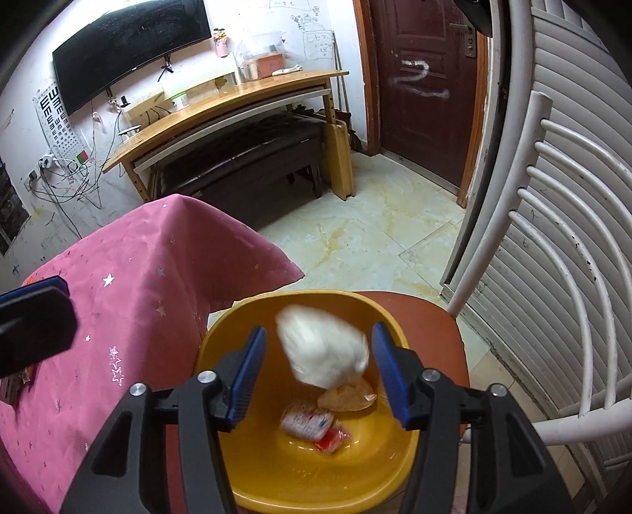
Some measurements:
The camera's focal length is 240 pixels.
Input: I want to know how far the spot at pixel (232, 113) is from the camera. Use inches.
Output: 30.4 inches.
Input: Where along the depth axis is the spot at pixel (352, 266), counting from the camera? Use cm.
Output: 107.2 centimetres.
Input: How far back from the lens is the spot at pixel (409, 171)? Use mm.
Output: 1509 millimetres.
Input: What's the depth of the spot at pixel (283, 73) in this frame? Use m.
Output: 1.043 metres.
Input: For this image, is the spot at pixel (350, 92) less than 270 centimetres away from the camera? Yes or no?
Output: Yes.
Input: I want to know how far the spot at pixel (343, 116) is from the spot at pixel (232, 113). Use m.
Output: 1.003 metres.
